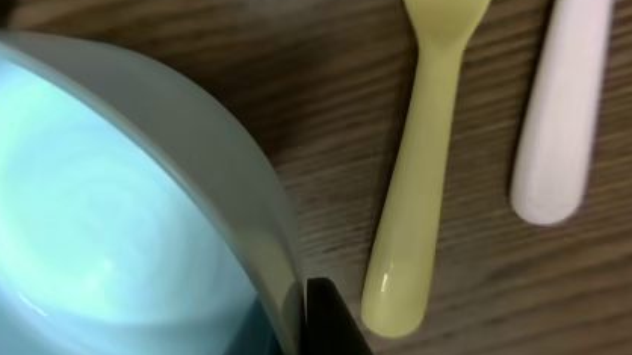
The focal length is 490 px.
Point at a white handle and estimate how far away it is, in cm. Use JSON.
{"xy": [555, 150], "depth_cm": 14.9}
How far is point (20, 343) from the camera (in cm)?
11.9
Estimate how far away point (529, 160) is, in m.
0.153
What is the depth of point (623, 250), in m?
0.166
